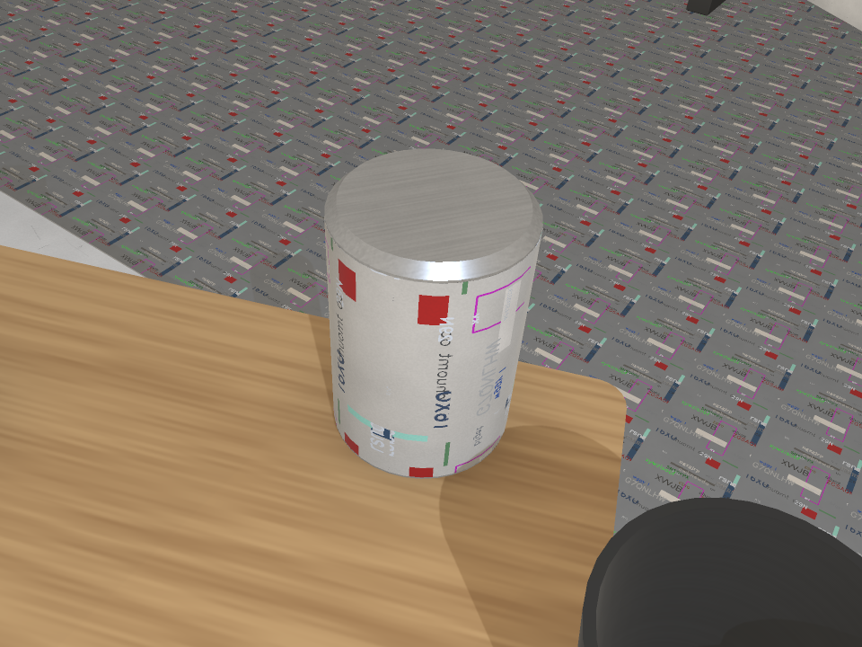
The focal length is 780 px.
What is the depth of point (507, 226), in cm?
25.4
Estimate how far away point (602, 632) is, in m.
0.206
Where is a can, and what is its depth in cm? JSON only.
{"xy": [427, 306], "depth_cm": 24.5}
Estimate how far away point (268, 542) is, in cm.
28.8
